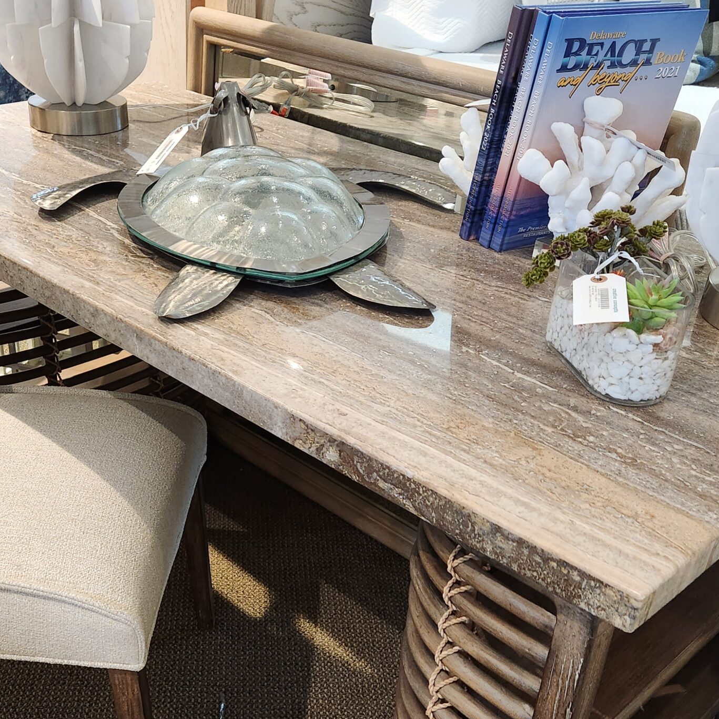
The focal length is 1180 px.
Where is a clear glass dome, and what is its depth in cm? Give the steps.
Pixel: (256, 203)
Edge pixels: (145, 195), (361, 216)
Size in the image = √((361 - 145)² + (216 - 195)²) = 217 px
True size ≈ 28.2 cm
Distance = focal length × true size / size in the image = 1180 × 28.2 / 217 = 153.3 cm
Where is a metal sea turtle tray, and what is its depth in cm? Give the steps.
Pixel: (259, 223)
Edge pixels: (41, 207), (448, 207)
Size in the image = 448 - 41 = 407 px
True size ≈ 52.6 cm
Distance = focal length × true size / size in the image = 1180 × 52.6 / 407 = 152.5 cm
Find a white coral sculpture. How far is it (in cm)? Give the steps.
Pixel: (602, 172)
Edge pixels: (520, 160), (681, 183)
Size in the image = √((681 - 520)² + (183 - 160)²) = 163 px
True size ≈ 20.6 cm
Distance = focal length × true size / size in the image = 1180 × 20.6 / 163 = 149.1 cm
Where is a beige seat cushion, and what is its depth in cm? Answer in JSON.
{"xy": [1, 533], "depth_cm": 147.1}
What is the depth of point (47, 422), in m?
1.668
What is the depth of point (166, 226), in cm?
153.8
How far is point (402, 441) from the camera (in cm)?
119.6
